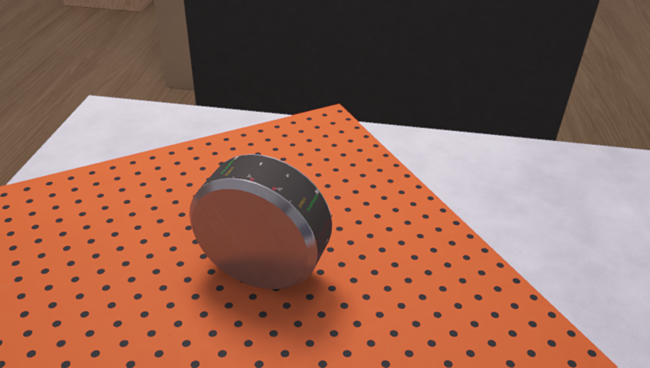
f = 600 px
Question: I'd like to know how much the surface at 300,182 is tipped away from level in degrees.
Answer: 33

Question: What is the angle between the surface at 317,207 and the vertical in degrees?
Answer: 31

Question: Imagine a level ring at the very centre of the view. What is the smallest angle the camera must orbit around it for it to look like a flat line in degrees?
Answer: 37

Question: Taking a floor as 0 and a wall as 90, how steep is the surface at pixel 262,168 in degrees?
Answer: 2

